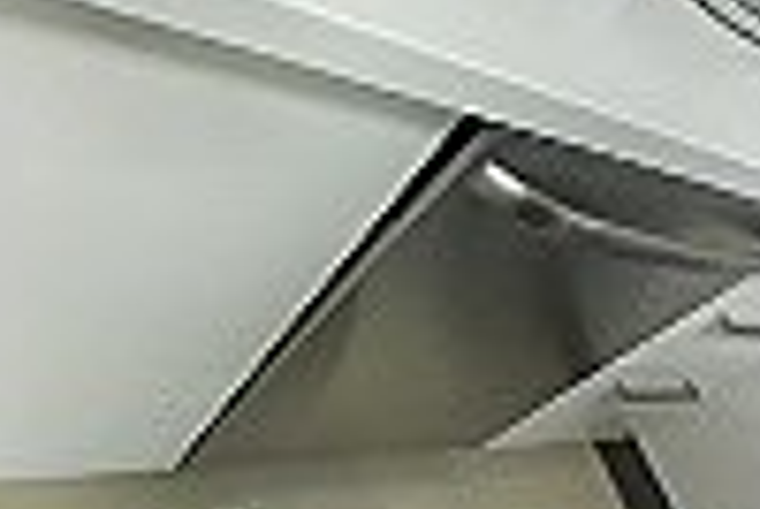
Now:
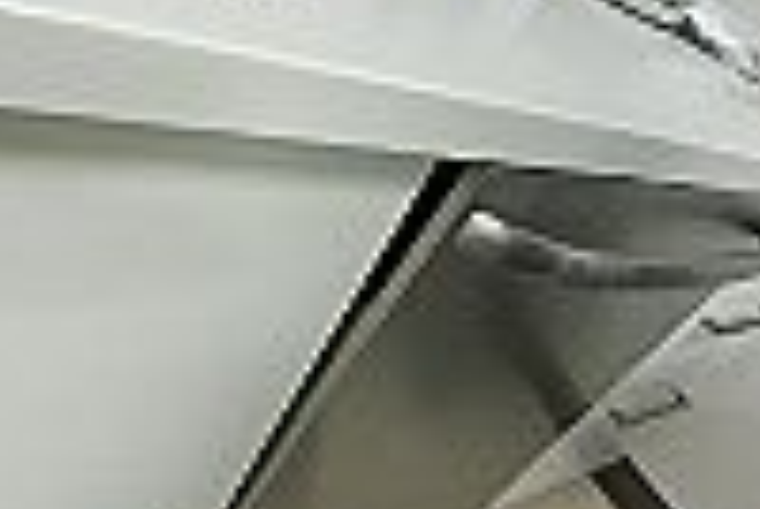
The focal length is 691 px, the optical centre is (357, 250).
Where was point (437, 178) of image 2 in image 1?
[458, 130]
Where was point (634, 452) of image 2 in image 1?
[641, 433]
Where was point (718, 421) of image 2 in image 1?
[726, 423]
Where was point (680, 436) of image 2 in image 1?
[685, 428]
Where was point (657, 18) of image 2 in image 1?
[746, 29]
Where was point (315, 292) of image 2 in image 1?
[353, 200]
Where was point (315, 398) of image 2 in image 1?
[342, 290]
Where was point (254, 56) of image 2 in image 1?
[323, 15]
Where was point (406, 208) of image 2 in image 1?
[434, 148]
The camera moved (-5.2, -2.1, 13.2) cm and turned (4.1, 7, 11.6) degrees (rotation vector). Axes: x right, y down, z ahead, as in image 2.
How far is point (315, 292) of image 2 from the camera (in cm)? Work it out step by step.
In image 1: (353, 200)
Lens distortion: small
Corrected for the turn = (353, 200) rotated by (-4.1, -7, -11.6) degrees = (264, 259)
Disparity in x = 264 − 315 = -51 px
Pixels from centre = 264 − 357 = -93 px
Depth = (focal length × move right − pixels from centre × move ahead) / disparity = (691 × (-5.2) − (-93) × 13.2) / (-51) = (-3593.2 − (-1227.6)) / (-51) = -2365.6 / (-51) = 46.4 cm
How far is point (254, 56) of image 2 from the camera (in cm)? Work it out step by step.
In image 1: (323, 15)
Lens distortion: small
Corrected for the turn = (323, 15) rotated by (-4.1, -7, -11.6) degrees = (198, 85)
Disparity in x = 198 − 254 = -56 px
Pixels from centre = 198 − 357 = -159 px
Depth = (focal length × move right − pixels from centre × move ahead) / disparity = (691 × (-5.2) − (-159) × 13.2) / (-56) = (-3593.2 − (-2098.8)) / (-56) = -1494.4 / (-56) = 26.7 cm
